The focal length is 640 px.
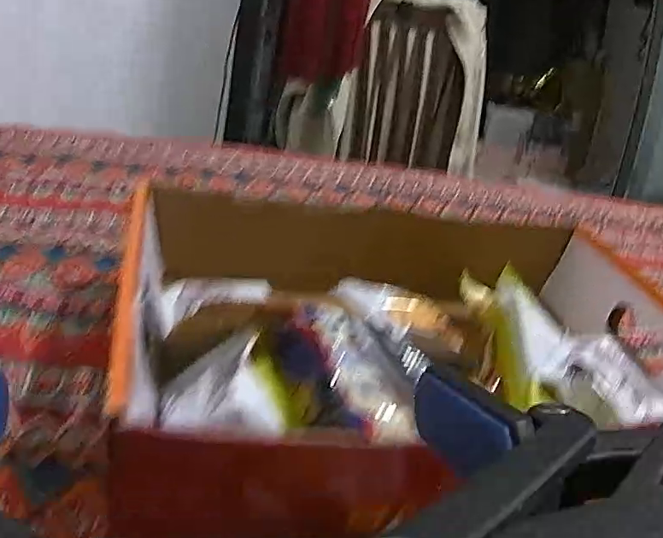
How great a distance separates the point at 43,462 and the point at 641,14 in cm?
396.3

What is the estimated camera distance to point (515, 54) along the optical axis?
364.2 cm

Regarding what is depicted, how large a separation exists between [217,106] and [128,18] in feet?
1.29

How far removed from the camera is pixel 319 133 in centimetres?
165.5

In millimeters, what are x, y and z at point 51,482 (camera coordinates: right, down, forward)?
(-114, 93, 240)

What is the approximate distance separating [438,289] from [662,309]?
0.536ft

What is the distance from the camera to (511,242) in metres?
0.46

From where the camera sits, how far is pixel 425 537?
6.9cm

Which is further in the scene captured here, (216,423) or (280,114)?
(280,114)

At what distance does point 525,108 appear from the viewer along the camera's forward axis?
386.1cm

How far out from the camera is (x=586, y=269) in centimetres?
44.9

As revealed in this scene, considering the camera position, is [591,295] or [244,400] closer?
[244,400]

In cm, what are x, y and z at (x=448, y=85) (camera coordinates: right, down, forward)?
(34.5, -51.2, 175.7)

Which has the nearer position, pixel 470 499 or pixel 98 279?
pixel 470 499

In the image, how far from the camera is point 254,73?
1.82 metres

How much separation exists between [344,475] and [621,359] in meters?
0.20

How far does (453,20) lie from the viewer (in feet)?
5.42
